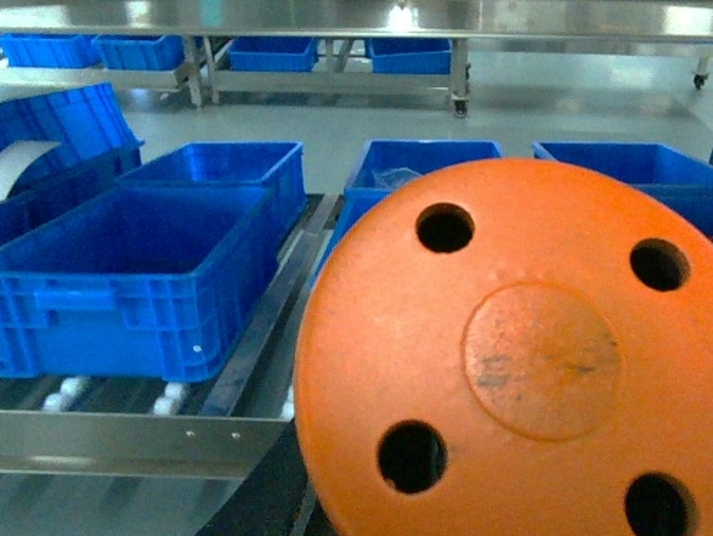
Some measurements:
how far between the orange cap at pixel (x=549, y=376) and point (x=282, y=212)
Just about 1238 millimeters.
Estimate how far from the lens point (x=282, y=212) is.
I'd estimate 1293 millimeters.
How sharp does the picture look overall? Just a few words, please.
Slightly soft and grainy
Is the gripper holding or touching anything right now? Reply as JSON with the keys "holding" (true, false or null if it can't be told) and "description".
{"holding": null, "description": "A round orange piece with dark holes fills the lower right, but no grasped object can be made out"}
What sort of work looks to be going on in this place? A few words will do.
Handling or sorting plastic crates
